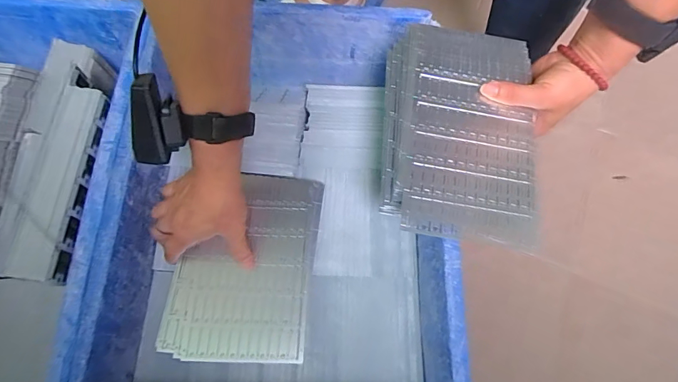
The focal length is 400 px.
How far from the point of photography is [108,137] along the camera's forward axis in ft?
1.393

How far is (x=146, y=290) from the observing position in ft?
1.482

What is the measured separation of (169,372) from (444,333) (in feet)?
0.968

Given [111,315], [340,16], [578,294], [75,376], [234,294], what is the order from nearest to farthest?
[75,376] → [111,315] → [234,294] → [340,16] → [578,294]

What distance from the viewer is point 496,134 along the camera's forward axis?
0.385 m

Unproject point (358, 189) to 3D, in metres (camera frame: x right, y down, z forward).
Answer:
(0.025, -0.002, 0.513)

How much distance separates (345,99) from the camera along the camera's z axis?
55.4 cm

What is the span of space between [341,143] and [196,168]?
8.44 inches

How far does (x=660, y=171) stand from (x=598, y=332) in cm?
35.4

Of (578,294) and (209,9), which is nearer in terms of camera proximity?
(209,9)

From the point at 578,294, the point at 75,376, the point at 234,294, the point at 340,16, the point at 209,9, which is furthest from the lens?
the point at 578,294

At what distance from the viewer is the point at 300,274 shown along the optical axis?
444 millimetres

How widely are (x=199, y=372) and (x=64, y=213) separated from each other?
0.696ft

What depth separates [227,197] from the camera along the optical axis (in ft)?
1.222

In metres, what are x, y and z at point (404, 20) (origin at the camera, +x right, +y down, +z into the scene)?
(0.081, -0.208, 0.488)

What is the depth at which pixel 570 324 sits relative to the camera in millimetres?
672

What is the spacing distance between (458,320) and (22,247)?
0.396 m

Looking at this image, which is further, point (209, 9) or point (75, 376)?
point (75, 376)

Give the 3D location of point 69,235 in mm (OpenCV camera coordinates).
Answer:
(-251, 41, 385)

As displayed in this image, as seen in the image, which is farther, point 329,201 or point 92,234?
point 329,201

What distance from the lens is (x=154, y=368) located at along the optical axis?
444 mm

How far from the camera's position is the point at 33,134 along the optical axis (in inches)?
18.24

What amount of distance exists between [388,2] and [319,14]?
51.0 cm
